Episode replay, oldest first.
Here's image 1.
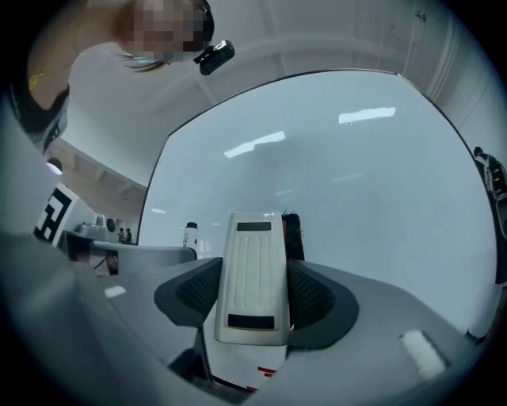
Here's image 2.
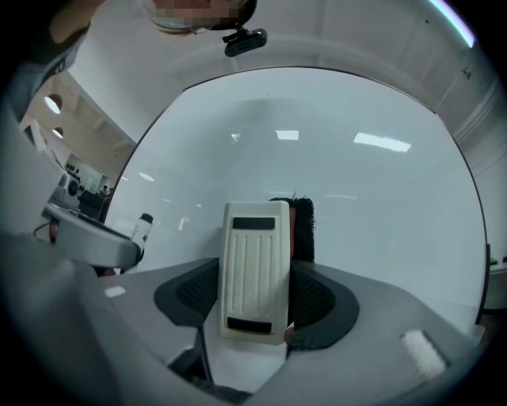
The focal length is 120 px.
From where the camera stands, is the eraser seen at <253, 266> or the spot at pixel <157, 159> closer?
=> The eraser seen at <253, 266>, it seems.
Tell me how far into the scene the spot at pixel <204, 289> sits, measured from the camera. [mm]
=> Roughly 65 millimeters from the viewpoint.
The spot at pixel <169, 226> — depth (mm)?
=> Somewhere near 146 millimeters.
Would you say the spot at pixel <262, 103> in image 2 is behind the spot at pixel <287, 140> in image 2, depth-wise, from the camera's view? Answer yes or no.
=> yes
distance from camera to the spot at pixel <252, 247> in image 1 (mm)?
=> It's 88 millimeters away.
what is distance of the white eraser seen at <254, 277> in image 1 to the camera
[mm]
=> The camera is 75 millimeters from the white eraser seen at <254, 277> in image 1.
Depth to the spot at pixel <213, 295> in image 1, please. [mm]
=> It's roughly 72 millimeters from the lens.
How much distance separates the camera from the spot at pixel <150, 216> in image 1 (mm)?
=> Maybe 347 millimeters.
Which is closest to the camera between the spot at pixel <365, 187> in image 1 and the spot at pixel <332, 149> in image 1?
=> The spot at pixel <365, 187> in image 1, I think.
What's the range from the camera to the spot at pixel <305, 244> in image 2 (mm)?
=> 94 millimeters, roughly.
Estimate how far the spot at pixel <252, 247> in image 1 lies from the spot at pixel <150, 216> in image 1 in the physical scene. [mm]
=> 450 millimeters
